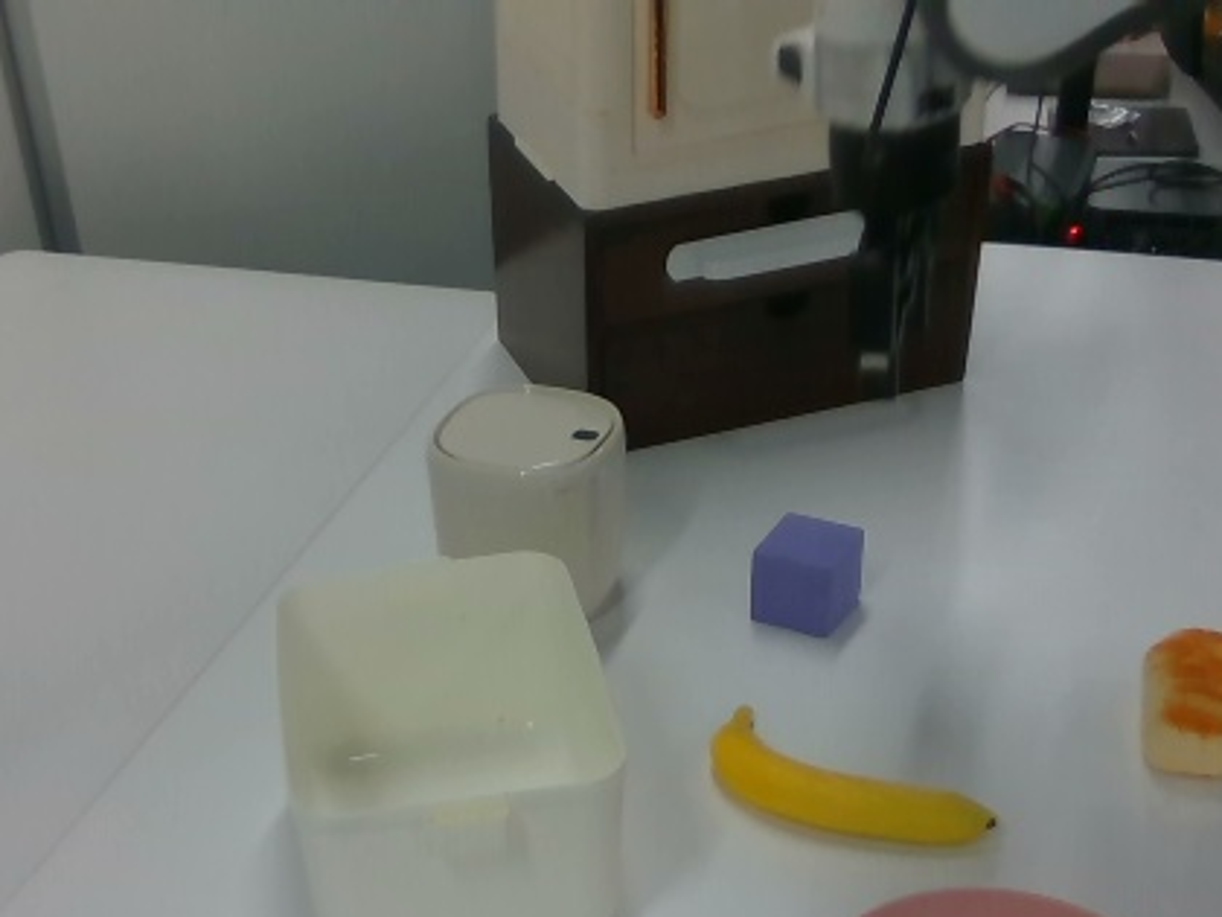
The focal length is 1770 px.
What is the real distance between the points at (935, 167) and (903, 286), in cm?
7.9
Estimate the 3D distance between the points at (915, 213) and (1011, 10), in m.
0.195
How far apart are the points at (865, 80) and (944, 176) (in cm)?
8.0
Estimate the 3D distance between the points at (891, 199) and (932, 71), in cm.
7.7
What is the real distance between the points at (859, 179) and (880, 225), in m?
0.030
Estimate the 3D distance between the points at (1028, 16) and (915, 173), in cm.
17.6
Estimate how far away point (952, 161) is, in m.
1.025
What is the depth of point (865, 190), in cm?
103.2
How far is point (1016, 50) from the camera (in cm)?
85.6
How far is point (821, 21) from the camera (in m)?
0.990
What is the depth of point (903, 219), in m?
1.035
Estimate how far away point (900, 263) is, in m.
1.051
